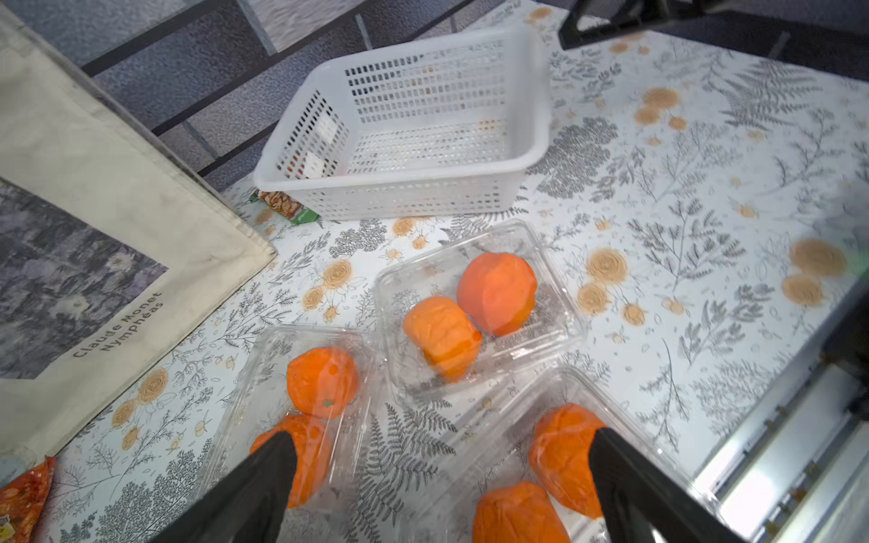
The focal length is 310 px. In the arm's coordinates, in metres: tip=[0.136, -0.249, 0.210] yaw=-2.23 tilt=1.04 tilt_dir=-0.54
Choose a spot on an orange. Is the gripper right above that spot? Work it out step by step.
Orange: pixel (496, 292)
Where the gripper would land: (487, 462)
Offset right in the image: about 0.024 m
Offset up in the image: about 0.117 m
Image right, in the arm's axes = (cos(yaw), sin(yaw)) = (cos(-2.23), sin(-2.23)) = (-0.612, -0.790)
Image up, in the arm's axes = (-sin(yaw), cos(yaw)) = (0.790, -0.612)
Move = offset right * image right + offset up * image up = 0.024 * (-0.612, -0.790) + 0.117 * (0.790, -0.612) = (0.078, -0.091) m
Target = tip + move = (0.136, -0.249) + (0.078, -0.091) = (0.214, -0.340) m
Length of the move = sqrt(0.078^2 + (-0.091)^2) = 0.120 m
Lined up (within 0.02 m)? 0.120 >= 0.02, so no
